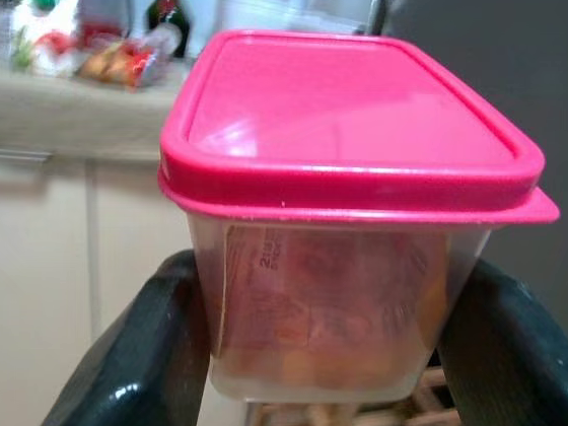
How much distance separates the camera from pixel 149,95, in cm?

52.2

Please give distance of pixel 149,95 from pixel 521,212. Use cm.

52.5

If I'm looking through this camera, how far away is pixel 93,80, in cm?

51.7

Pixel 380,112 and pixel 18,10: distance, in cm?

57.8

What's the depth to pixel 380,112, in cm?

8.5

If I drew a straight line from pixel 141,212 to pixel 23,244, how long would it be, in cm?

16.2

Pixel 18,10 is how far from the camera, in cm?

50.2

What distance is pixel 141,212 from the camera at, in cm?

59.7

